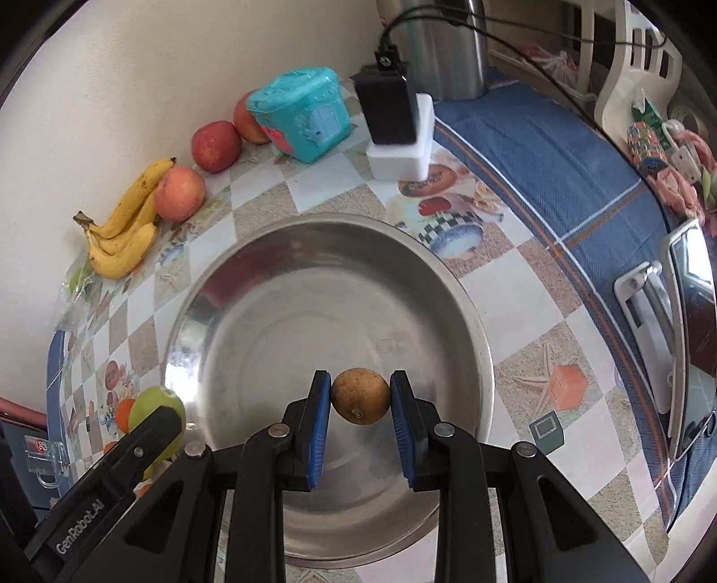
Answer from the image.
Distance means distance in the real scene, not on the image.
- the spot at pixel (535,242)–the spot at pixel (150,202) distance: 45.4 cm
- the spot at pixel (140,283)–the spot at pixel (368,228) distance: 31.6 cm
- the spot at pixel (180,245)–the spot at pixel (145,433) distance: 25.5 cm
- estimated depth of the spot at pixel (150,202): 28.9 cm
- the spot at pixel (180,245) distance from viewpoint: 27.8 cm
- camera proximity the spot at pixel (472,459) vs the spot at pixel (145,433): The spot at pixel (472,459)
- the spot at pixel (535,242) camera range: 16.7 cm
